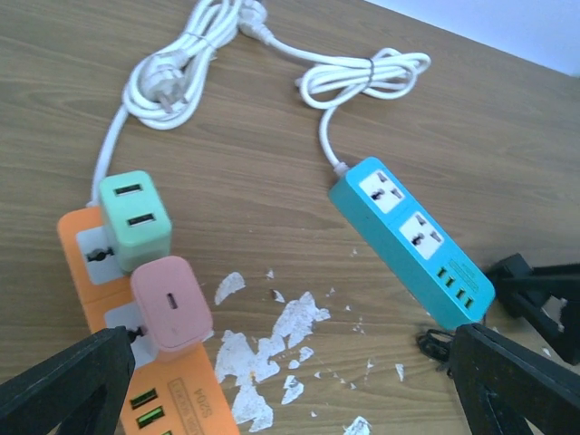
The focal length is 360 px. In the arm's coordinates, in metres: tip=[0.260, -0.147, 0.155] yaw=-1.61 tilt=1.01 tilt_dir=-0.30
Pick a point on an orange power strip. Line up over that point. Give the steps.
Orange power strip: at (176, 398)
Spot straight below the gripper: (209, 385)
Error right in the picture ≈ -0.017 m
Error up in the picture ≈ -0.006 m
Picture right, in the arm's axes = (cos(yaw), sin(yaw)) = (cos(-1.61), sin(-1.61)) = (-0.039, -0.999)
Picture up, in the arm's axes = (-sin(yaw), cos(yaw)) = (0.999, -0.039)
Move = error right × picture right + error up × picture up = -0.017 × (-0.039, -0.999) + (-0.006) × (0.999, -0.039) = (-0.005, 0.017) m
New position = tip + move = (0.260, -0.147) + (-0.005, 0.017) = (0.255, -0.130) m
Length of the move = √((-0.005)² + 0.017²) = 0.018 m
Lined up before moving (within 0.02 m)? 0.018 < 0.02, so yes
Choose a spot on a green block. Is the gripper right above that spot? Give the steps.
Green block: at (138, 224)
Spot straight below the gripper: (209, 385)
Error right in the picture ≈ -0.050 m
Error up in the picture ≈ 0.066 m
Picture right, in the arm's axes = (cos(yaw), sin(yaw)) = (cos(-1.61), sin(-1.61)) = (-0.039, -0.999)
Picture up, in the arm's axes = (-sin(yaw), cos(yaw)) = (0.999, -0.039)
Move = error right × picture right + error up × picture up = -0.050 × (-0.039, -0.999) + 0.066 × (0.999, -0.039) = (0.068, 0.047) m
New position = tip + move = (0.260, -0.147) + (0.068, 0.047) = (0.328, -0.100) m
Length of the move = √(0.068² + 0.047²) = 0.083 m
Lined up (within 0.02 m)? 0.083 ≥ 0.02, so no
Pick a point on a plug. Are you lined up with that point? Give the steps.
Plug: at (431, 266)
Spot straight below the gripper: (209, 385)
Error right in the picture ≈ 0.168 m
Error up in the picture ≈ 0.091 m
Picture right, in the arm's axes = (cos(yaw), sin(yaw)) = (cos(-1.61), sin(-1.61)) = (-0.039, -0.999)
Picture up, in the arm's axes = (-sin(yaw), cos(yaw)) = (0.999, -0.039)
Move = error right × picture right + error up × picture up = 0.168 × (-0.039, -0.999) + 0.091 × (0.999, -0.039) = (0.084, -0.171) m
New position = tip + move = (0.260, -0.147) + (0.084, -0.171) = (0.344, -0.318) m
Length of the move = √(0.084² + (-0.171)²) = 0.191 m
Lined up (within 0.02 m)? 0.191 ≥ 0.02, so no
